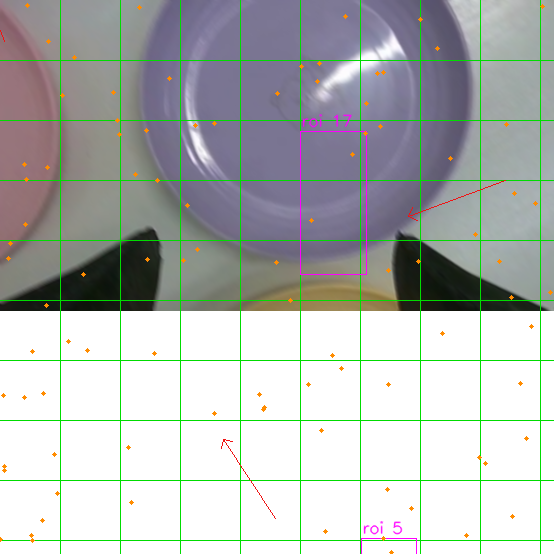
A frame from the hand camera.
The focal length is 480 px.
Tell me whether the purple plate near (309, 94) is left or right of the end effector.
right
